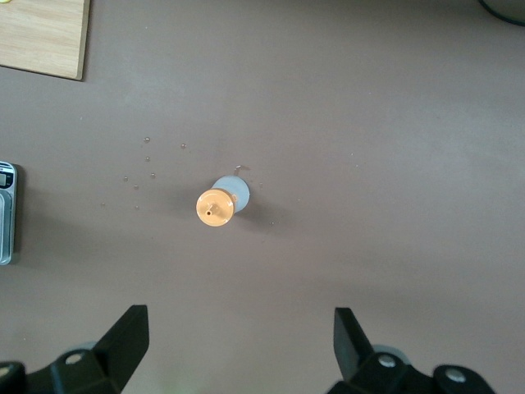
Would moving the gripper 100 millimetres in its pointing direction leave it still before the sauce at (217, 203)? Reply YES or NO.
YES.
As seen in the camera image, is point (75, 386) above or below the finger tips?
Below.
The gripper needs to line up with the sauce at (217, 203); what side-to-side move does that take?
2.0 inches left.
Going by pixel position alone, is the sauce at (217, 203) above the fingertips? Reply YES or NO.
YES.
